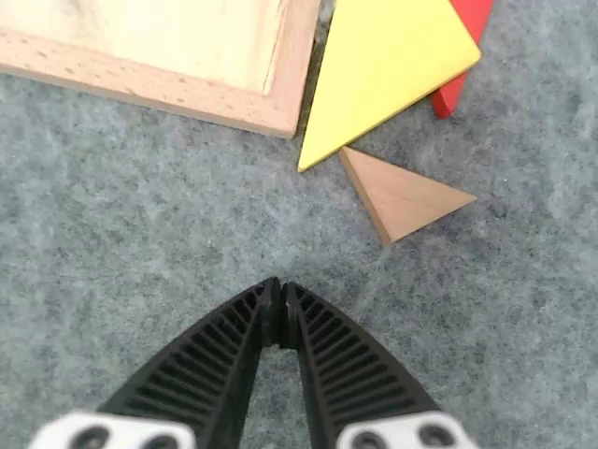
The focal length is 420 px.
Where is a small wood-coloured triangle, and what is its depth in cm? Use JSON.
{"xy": [406, 198], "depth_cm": 13.8}
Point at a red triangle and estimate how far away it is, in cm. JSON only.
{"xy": [458, 88], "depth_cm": 14.5}
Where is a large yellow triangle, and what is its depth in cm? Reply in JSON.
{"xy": [387, 56], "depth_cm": 13.6}
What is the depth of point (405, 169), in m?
0.15
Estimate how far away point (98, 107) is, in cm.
13.0
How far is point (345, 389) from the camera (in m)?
0.09
